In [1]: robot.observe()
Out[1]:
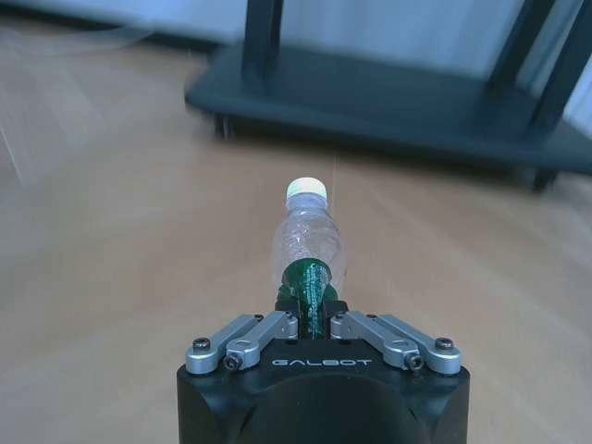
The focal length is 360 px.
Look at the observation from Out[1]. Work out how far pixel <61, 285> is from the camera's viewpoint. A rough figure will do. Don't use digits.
fourteen inches

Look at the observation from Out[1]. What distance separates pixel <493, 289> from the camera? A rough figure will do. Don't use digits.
eighteen inches

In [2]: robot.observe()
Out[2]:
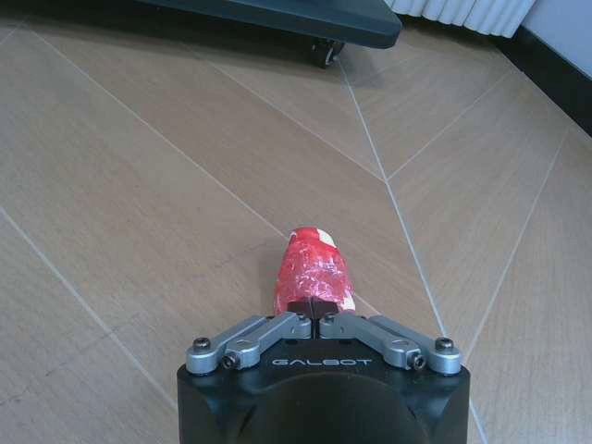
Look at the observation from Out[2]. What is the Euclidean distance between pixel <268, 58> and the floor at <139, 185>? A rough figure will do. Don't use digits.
twelve inches

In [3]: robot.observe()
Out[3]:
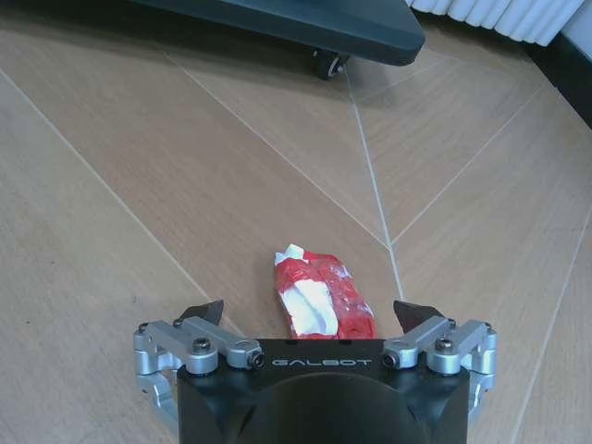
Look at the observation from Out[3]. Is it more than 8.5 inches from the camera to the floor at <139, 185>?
yes

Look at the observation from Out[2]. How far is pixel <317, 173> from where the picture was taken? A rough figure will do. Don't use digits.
fifteen inches

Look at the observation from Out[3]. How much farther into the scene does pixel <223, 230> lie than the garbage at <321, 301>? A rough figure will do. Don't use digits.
two inches

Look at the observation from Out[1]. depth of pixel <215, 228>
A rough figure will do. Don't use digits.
eighteen inches

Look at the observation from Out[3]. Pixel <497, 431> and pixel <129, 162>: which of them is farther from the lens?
pixel <129, 162>

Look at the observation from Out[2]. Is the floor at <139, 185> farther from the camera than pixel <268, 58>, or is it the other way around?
pixel <268, 58>

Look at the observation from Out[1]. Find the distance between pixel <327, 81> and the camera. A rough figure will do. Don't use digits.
twenty-seven inches

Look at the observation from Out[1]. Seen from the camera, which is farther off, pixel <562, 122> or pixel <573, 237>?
pixel <562, 122>

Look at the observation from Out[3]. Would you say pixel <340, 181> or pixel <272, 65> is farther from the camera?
pixel <272, 65>

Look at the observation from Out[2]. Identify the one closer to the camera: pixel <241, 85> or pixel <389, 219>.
pixel <389, 219>

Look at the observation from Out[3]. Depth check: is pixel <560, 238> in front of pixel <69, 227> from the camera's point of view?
no

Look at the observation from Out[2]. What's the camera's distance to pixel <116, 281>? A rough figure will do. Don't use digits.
ten inches

